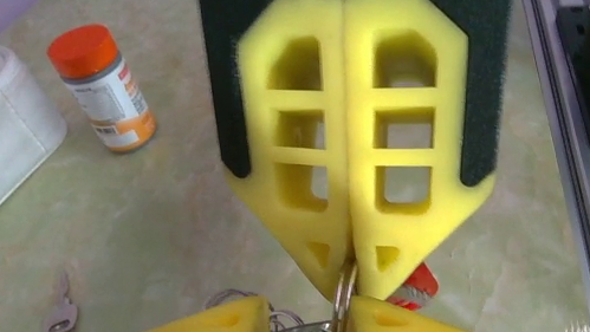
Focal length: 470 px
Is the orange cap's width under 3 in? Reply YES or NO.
YES
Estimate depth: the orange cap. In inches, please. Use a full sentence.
Judging by eye, the orange cap is 14.5 in from the camera.
